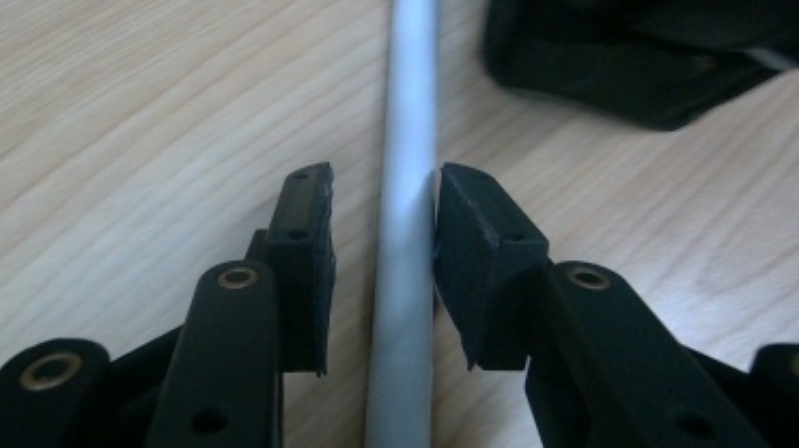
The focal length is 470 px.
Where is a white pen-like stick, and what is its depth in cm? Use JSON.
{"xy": [397, 425], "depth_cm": 7.8}
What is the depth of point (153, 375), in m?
0.064
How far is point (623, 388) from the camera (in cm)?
4.8
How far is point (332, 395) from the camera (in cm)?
10.1
